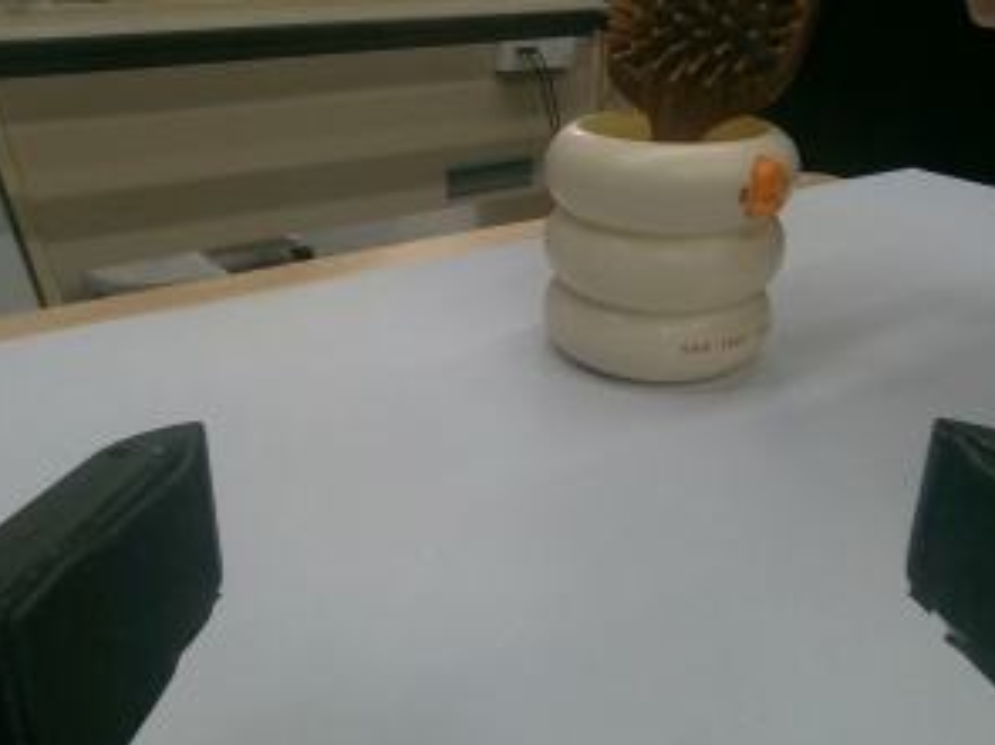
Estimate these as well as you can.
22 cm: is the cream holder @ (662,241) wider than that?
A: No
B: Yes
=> A: No
